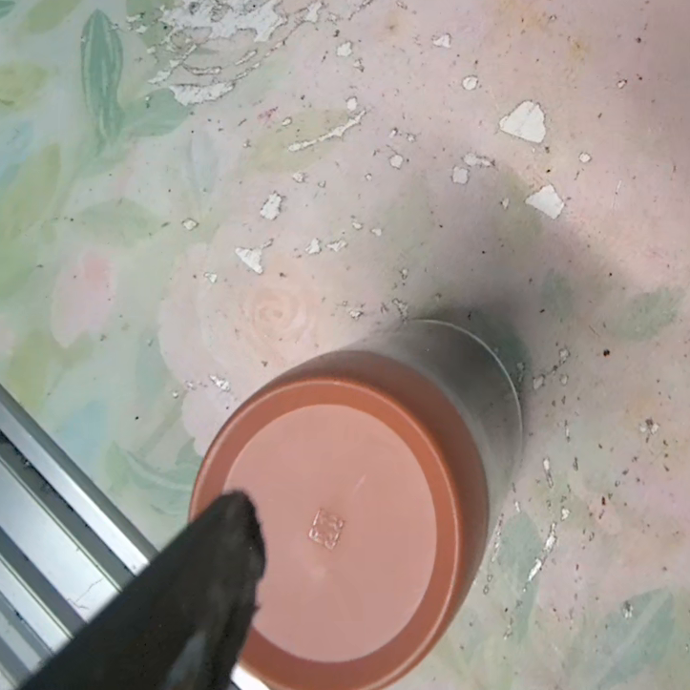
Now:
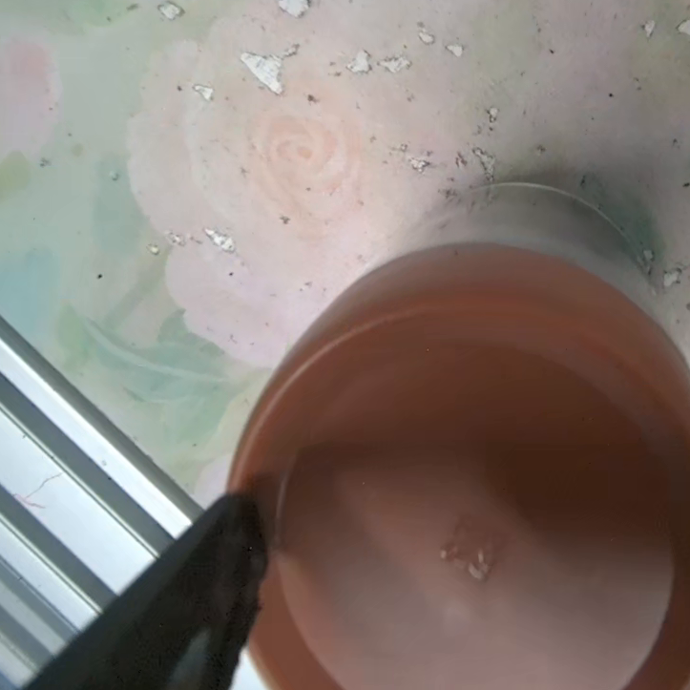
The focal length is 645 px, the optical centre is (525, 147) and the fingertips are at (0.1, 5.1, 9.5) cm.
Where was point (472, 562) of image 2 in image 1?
[327, 539]
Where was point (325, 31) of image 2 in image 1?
[291, 227]
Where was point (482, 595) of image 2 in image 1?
[332, 561]
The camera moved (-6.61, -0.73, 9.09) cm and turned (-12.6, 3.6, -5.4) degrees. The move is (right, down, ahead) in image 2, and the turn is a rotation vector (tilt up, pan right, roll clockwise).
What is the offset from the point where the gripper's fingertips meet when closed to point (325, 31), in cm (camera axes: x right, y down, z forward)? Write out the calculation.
Same point in image 1: (291, 227)
Lens distortion: small
Without the rotation = (291, 227) rotated by (12.6, -3.6, 5.4) degrees = (244, 60)
Parallax in x = 244 - 325 = -81 px
Pixels from centre = 244 - 525 = -281 px
Depth = (focal length * move right - pixels from centre * move ahead) / parallax = (645 * (-6.61) - (-281) * 9.09) / (-81) = (-4263.45 - (-2554.29)) / (-81) = -1709.16 / (-81) = 21.1 cm
Right of the camera ≈ -6.5 cm
Down from the camera ≈ -3.6 cm
From the fingertips = (right, down, depth) - fingertips = (-6.5, -3.6, 21.1) - (0.1, 5.1, 9.5) = (-6.6, -8.7, 11.6) cm
Between the fingers? no
